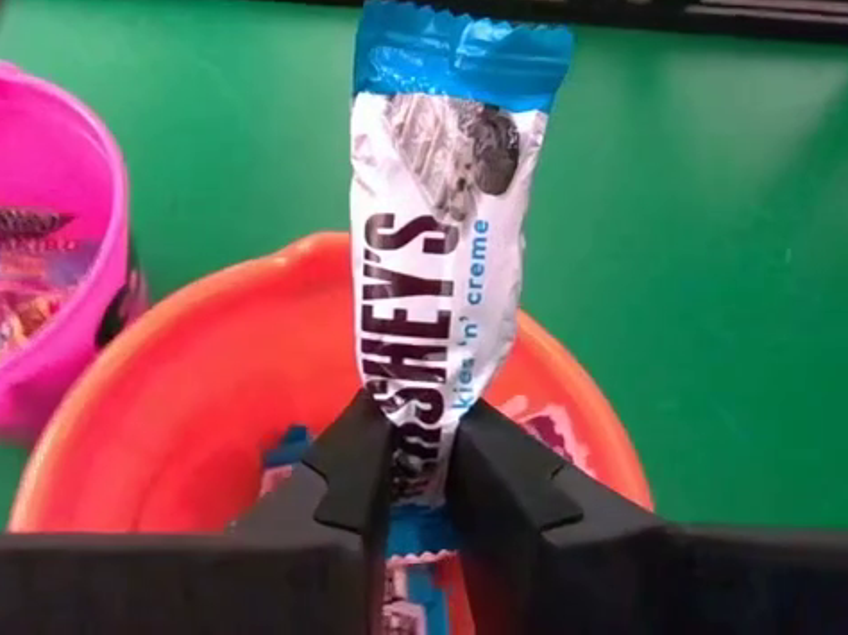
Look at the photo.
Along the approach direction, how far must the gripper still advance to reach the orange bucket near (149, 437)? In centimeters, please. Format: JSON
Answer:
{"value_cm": 6.1}
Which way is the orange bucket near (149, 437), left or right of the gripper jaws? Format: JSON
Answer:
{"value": "left"}
